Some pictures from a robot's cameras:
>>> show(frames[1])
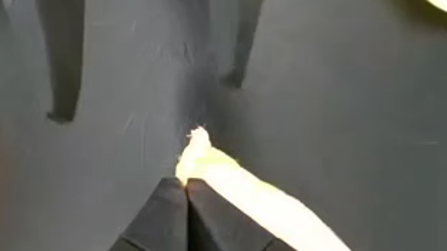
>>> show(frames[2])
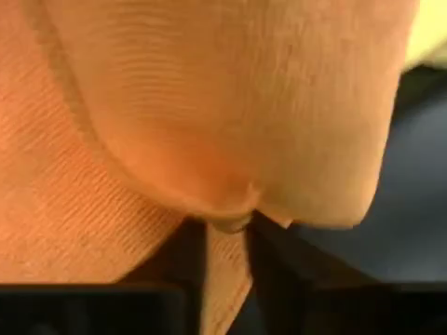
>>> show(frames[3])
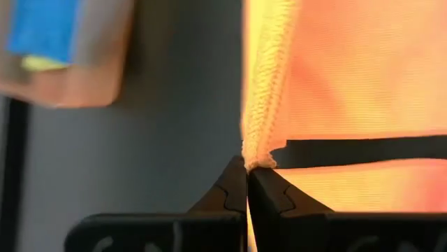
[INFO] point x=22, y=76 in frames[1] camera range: 360 mm
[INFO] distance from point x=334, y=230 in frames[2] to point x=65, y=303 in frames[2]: 139 mm
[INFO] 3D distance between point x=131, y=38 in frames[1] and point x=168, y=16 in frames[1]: 36 mm
